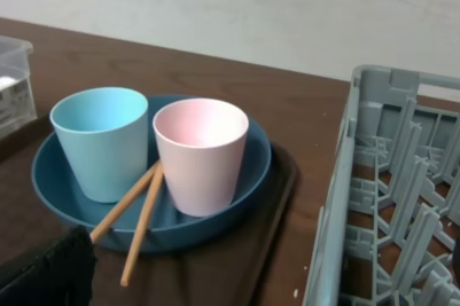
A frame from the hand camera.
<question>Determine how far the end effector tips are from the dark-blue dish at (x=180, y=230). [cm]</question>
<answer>It's 18.7 centimetres.</answer>
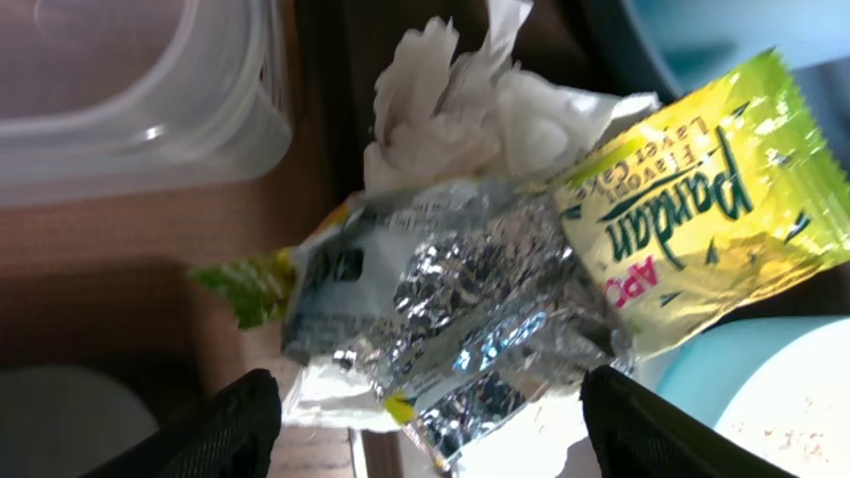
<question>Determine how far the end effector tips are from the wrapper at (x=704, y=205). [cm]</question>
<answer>It's 8.4 centimetres.</answer>
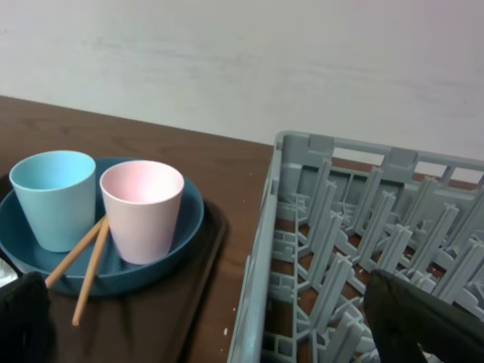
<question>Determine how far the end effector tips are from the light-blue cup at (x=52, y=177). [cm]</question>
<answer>It's 28.3 centimetres.</answer>
